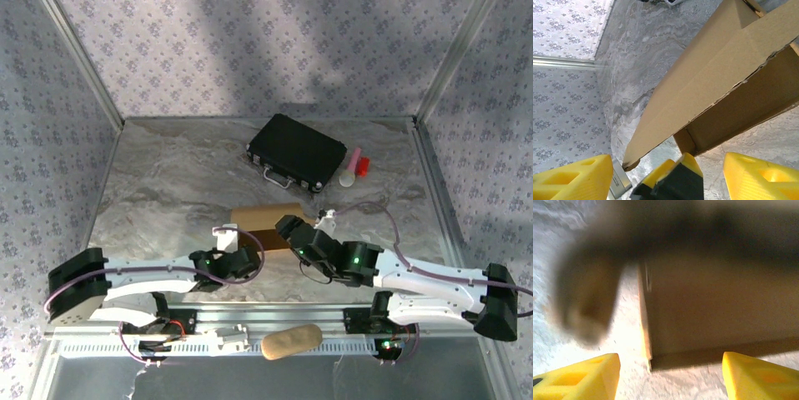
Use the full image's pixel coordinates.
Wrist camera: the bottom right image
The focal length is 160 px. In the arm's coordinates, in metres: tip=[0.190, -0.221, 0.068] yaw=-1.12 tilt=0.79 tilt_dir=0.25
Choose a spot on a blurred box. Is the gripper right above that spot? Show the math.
Blurred box: at (716, 308)
Where the gripper would land: (658, 359)
Gap right in the picture ≈ 0.057 m
Gap up in the picture ≈ 0.049 m
Picture right, in the arm's axes = (cos(yaw), sin(yaw)) = (cos(-1.12), sin(-1.12)) = (0.436, -0.900)
Picture up, in the arm's axes = (-sin(yaw), cos(yaw)) = (0.900, 0.436)
Move = gap right · picture right + gap up · picture up = 0.057 · (0.436, -0.900) + 0.049 · (0.900, 0.436) = (0.069, -0.030) m
Goal = tip + move = (0.190, -0.221) + (0.069, -0.030) = (0.259, -0.251) m
Distance to move = √(0.069² + (-0.030)²) = 0.075 m
Lined up (within 0.02 m)? 0.075 ≥ 0.02, so no
